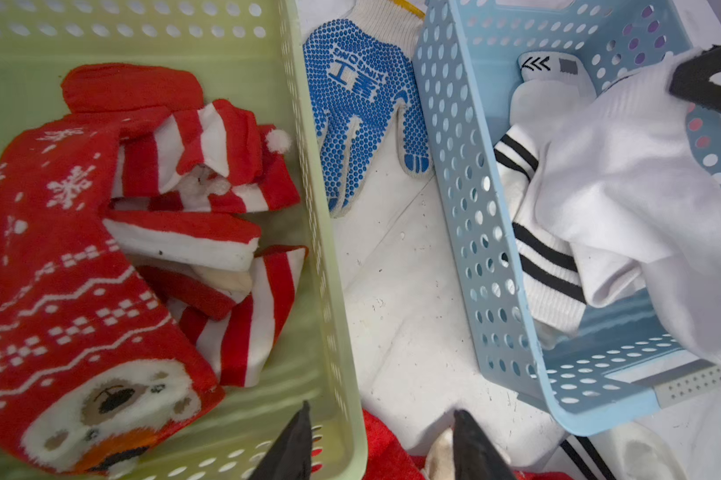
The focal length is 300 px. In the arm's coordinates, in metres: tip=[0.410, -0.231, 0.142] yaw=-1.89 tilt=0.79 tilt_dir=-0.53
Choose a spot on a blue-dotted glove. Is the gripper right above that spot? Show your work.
Blue-dotted glove: at (362, 85)
Spot straight below the gripper: (370, 408)
Error right in the image ≈ 0.001 m
Error up in the image ≈ 0.229 m
Image right, in the arm's axes = (cos(yaw), sin(yaw)) = (cos(-1.89), sin(-1.89)) = (-0.314, -0.949)
Image up, in the arm's axes = (-sin(yaw), cos(yaw)) = (0.949, -0.314)
Move = error right × image right + error up × image up = 0.001 × (-0.314, -0.949) + 0.229 × (0.949, -0.314) = (0.217, -0.073) m
Goal = tip + move = (0.410, -0.231) + (0.217, -0.073) = (0.627, -0.304) m
Length of the move = √(0.217² + (-0.073)²) = 0.229 m
Lined up (within 0.02 m)? 0.229 ≥ 0.02, so no
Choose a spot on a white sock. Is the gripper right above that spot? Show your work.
White sock: at (630, 199)
Spot straight below the gripper: (370, 408)
Error right in the image ≈ 0.146 m
Error up in the image ≈ 0.099 m
Image right, in the arm's axes = (cos(yaw), sin(yaw)) = (cos(-1.89), sin(-1.89)) = (-0.314, -0.949)
Image up, in the arm's axes = (-sin(yaw), cos(yaw)) = (0.949, -0.314)
Move = error right × image right + error up × image up = 0.146 × (-0.314, -0.949) + 0.099 × (0.949, -0.314) = (0.048, -0.170) m
Goal = tip + move = (0.410, -0.231) + (0.048, -0.170) = (0.458, -0.401) m
Length of the move = √(0.048² + (-0.170)²) = 0.177 m
Lined up (within 0.02 m)? 0.177 ≥ 0.02, so no
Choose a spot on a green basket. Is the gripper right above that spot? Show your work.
Green basket: at (236, 43)
Spot straight below the gripper: (370, 408)
Error right in the image ≈ -0.099 m
Error up in the image ≈ 0.237 m
Image right, in the arm's axes = (cos(yaw), sin(yaw)) = (cos(-1.89), sin(-1.89)) = (-0.314, -0.949)
Image up, in the arm's axes = (-sin(yaw), cos(yaw)) = (0.949, -0.314)
Move = error right × image right + error up × image up = -0.099 × (-0.314, -0.949) + 0.237 × (0.949, -0.314) = (0.256, 0.020) m
Goal = tip + move = (0.410, -0.231) + (0.256, 0.020) = (0.666, -0.211) m
Length of the move = √(0.256² + 0.020²) = 0.257 m
Lined up (within 0.02 m)? 0.257 ≥ 0.02, so no
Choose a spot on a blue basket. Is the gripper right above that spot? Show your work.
Blue basket: at (618, 34)
Spot straight below the gripper: (370, 408)
Error right in the image ≈ 0.236 m
Error up in the image ≈ 0.290 m
Image right, in the arm's axes = (cos(yaw), sin(yaw)) = (cos(-1.89), sin(-1.89)) = (-0.314, -0.949)
Image up, in the arm's axes = (-sin(yaw), cos(yaw)) = (0.949, -0.314)
Move = error right × image right + error up × image up = 0.236 × (-0.314, -0.949) + 0.290 × (0.949, -0.314) = (0.201, -0.315) m
Goal = tip + move = (0.410, -0.231) + (0.201, -0.315) = (0.611, -0.546) m
Length of the move = √(0.201² + (-0.315)²) = 0.374 m
Lined up (within 0.02 m)? 0.374 ≥ 0.02, so no
